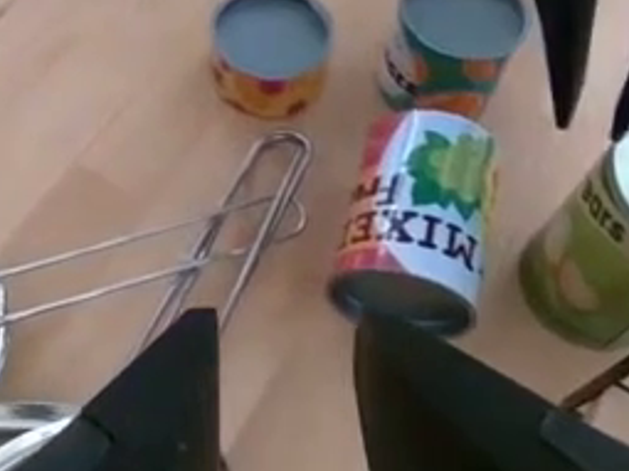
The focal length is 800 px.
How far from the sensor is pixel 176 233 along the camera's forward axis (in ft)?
1.26

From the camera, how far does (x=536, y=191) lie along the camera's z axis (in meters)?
0.42

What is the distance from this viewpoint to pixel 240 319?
369mm

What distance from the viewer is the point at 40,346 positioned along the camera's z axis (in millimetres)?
348

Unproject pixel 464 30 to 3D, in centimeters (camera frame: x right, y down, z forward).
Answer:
(7.1, -9.9, 39.6)

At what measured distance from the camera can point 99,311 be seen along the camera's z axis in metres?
0.36

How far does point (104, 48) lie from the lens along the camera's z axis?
43.1 cm

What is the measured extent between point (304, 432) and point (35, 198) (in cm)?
17.2

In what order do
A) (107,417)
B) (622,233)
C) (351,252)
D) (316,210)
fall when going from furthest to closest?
(316,210), (351,252), (622,233), (107,417)

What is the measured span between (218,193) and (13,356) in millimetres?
126

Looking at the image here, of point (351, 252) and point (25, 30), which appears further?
point (25, 30)

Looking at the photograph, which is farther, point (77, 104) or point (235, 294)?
point (77, 104)

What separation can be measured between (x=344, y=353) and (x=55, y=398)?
130mm

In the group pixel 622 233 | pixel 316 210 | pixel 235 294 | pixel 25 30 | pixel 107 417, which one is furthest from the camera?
pixel 25 30

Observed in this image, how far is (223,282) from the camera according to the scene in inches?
14.78

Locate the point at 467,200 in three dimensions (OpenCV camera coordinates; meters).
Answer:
(0.063, -0.015, 0.346)

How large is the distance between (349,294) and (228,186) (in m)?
0.09

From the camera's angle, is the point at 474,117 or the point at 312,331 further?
the point at 474,117

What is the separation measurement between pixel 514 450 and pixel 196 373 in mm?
32

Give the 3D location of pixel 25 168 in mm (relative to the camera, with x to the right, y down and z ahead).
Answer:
(-147, -34, 390)

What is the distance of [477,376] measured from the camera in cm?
8.5

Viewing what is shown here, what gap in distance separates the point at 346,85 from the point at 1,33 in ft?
0.64

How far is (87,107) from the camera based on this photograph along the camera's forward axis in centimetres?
41.1
